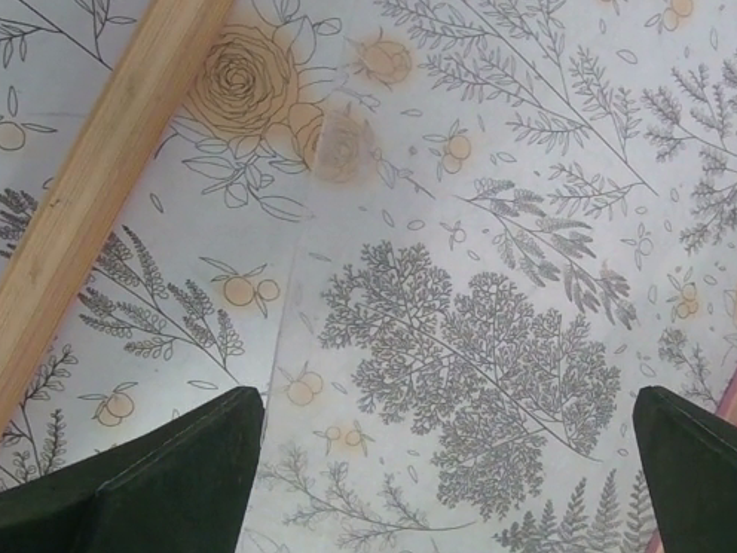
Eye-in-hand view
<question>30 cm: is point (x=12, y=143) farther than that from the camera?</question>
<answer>no</answer>
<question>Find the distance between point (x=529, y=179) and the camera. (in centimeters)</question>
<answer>Maybe 27.6 cm.</answer>
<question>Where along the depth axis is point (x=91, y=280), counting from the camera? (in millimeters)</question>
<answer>Roughly 243 mm.</answer>
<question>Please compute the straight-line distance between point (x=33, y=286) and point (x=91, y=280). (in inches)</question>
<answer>About 0.9 in, straight-line.</answer>
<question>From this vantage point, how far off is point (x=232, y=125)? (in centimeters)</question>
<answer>Looks like 24.7 cm.</answer>
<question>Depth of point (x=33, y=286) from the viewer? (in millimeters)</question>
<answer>It's 220 mm away.</answer>
